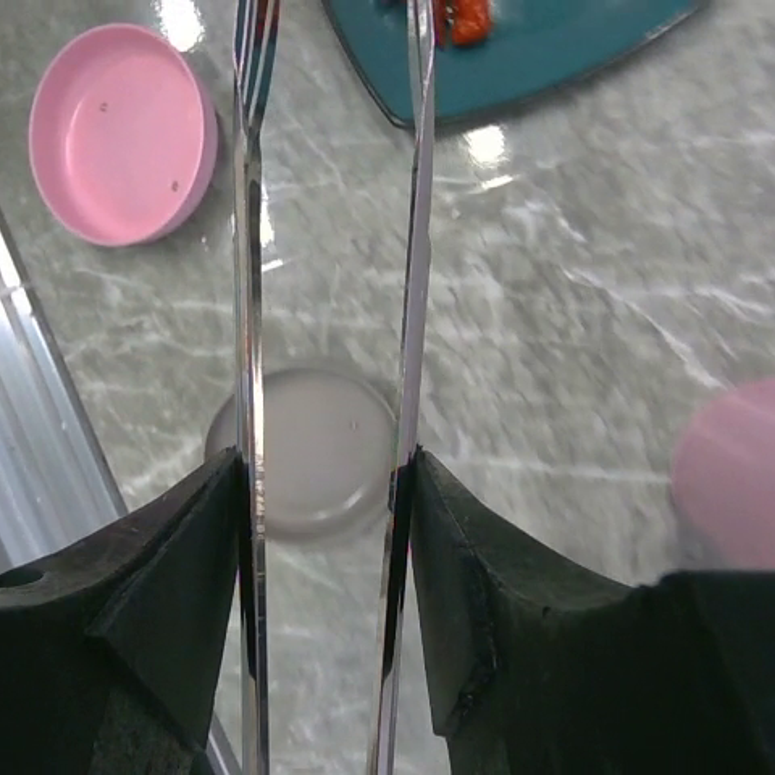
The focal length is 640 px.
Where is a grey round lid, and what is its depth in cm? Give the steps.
Position in the image: (326, 418)
Opposite edges: (328, 368), (328, 535)
Span in the image = 535 - 368 = 167 px
Physical span ≈ 10.5 cm
Depth = focal length × physical span / span in the image = 640 × 10.5 / 167 = 40.2 cm
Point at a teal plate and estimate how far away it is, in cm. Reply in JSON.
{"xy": [546, 44], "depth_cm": 30.7}
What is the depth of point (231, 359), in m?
0.38
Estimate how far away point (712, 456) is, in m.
0.35
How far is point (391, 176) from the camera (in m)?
0.35
